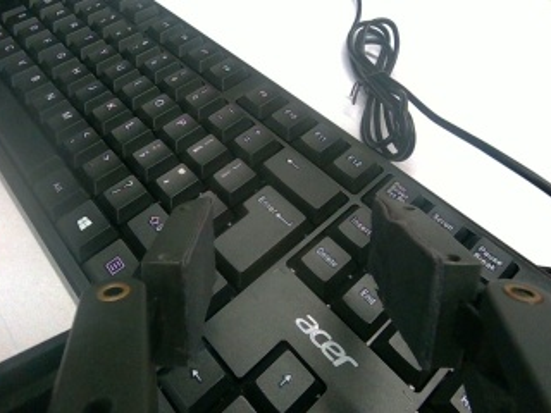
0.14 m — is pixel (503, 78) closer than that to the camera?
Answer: no
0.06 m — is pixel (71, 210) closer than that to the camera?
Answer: no
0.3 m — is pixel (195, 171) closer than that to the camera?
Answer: yes
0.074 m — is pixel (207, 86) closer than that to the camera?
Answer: no
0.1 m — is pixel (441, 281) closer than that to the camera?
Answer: yes
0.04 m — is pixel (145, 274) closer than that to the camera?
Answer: no
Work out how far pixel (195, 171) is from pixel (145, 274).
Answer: Around 0.092 m, point to point.
